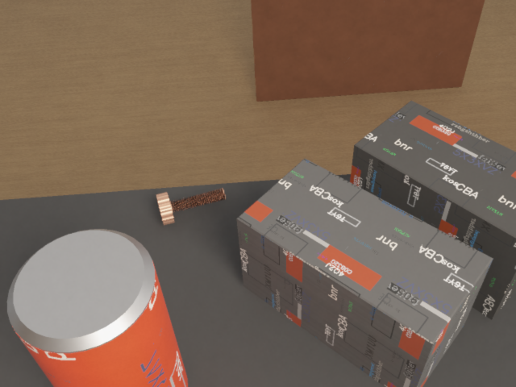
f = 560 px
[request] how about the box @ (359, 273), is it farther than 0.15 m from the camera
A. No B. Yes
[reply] B. Yes
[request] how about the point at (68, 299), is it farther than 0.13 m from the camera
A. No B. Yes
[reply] B. Yes
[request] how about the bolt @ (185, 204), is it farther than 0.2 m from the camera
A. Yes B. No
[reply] A. Yes
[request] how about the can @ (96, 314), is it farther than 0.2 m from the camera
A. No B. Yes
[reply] B. Yes
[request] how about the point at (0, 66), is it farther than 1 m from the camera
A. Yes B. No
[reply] A. Yes
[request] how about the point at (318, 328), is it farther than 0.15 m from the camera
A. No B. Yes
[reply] B. Yes
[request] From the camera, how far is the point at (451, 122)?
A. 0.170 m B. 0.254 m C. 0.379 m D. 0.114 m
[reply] C. 0.379 m
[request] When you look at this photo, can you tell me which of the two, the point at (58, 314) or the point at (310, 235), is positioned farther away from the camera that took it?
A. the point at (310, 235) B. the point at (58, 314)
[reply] A. the point at (310, 235)
